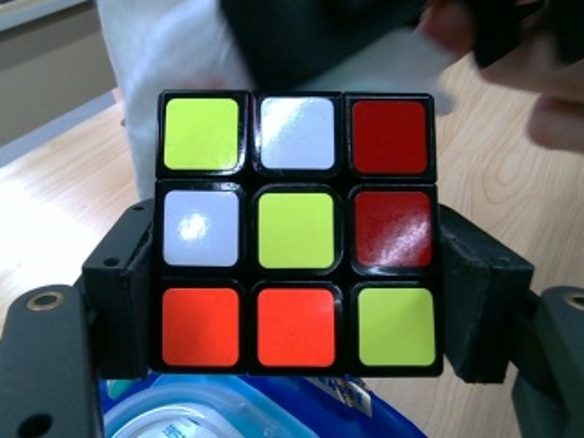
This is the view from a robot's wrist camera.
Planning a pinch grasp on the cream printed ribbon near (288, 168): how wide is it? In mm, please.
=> I'd need a view that shows the cream printed ribbon, and this one doesn't.
Point to the cube.
=> (296, 241)
